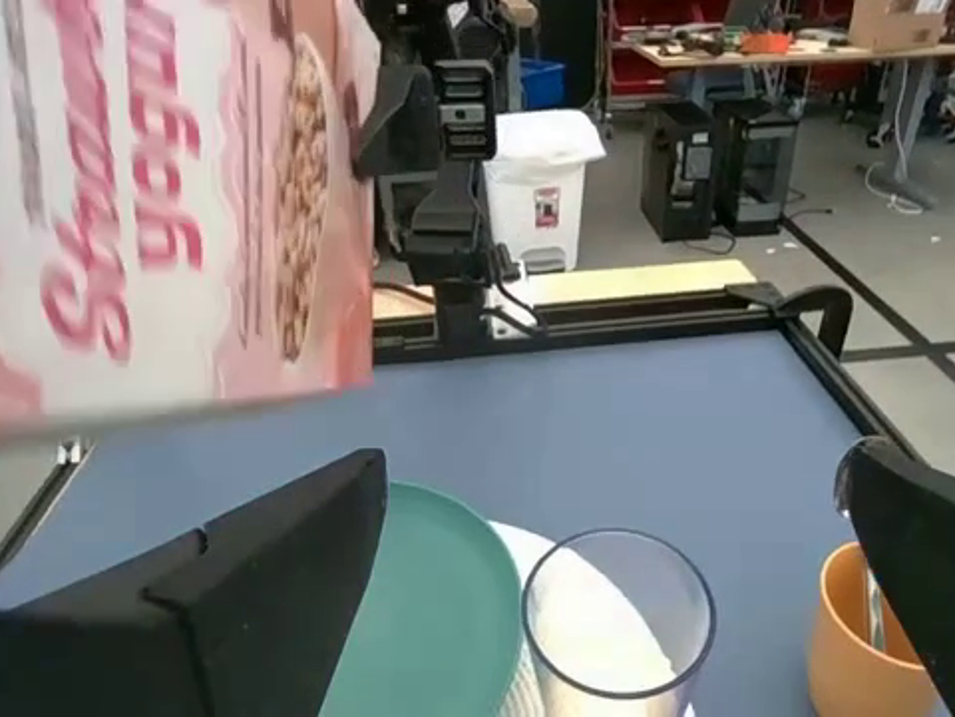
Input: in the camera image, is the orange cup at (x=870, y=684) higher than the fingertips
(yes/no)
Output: no
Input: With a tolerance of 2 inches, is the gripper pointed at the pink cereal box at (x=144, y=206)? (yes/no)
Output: no
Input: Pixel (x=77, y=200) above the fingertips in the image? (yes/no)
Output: yes
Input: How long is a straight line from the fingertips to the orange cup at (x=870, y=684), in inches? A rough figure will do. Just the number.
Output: 12
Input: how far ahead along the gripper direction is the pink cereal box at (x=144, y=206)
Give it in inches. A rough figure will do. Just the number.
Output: 2
